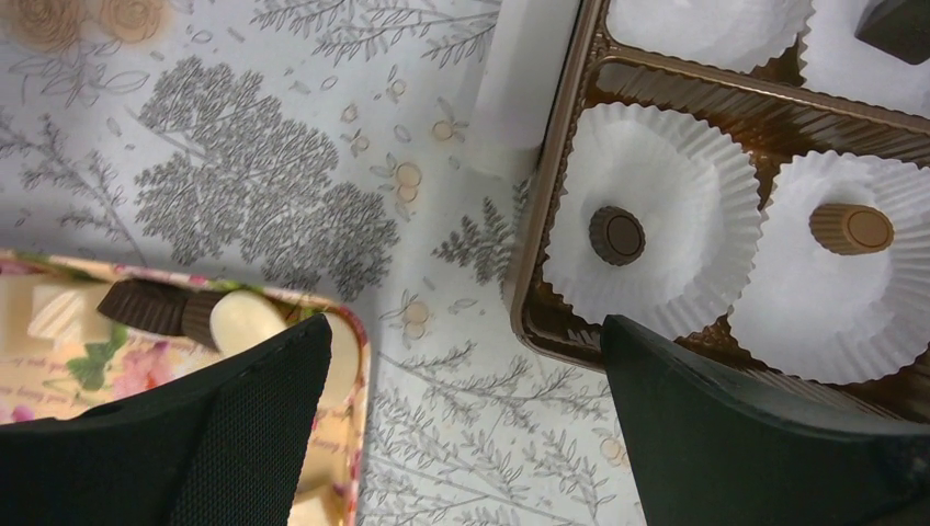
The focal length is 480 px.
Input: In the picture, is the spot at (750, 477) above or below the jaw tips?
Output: below
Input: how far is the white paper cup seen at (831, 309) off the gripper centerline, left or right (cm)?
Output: 14.7 cm to the right
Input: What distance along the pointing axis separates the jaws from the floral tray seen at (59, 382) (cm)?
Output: 1.6 cm
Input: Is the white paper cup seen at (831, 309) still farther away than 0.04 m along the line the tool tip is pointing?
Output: no
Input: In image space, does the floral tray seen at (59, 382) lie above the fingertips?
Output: no
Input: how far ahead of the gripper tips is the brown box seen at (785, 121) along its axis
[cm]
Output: 7.1 cm
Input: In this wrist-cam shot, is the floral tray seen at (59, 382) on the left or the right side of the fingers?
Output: left
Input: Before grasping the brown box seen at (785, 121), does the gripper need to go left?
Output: no
